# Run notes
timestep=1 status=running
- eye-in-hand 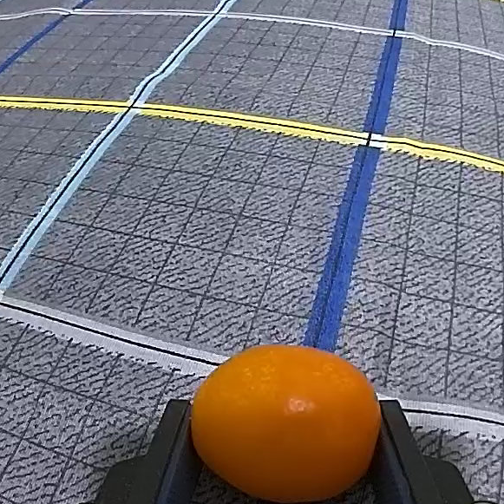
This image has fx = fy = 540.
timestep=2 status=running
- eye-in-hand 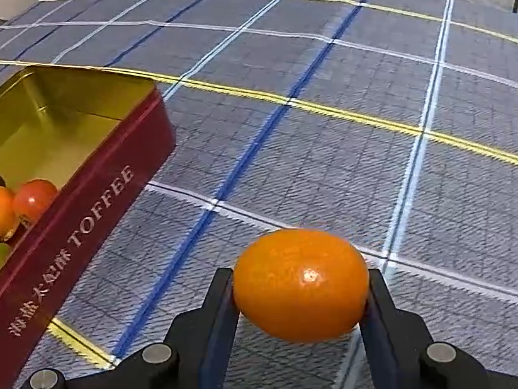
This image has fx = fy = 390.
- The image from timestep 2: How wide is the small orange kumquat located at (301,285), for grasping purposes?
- 1.5 in
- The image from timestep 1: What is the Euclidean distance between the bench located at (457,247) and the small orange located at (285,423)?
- 3.8 in
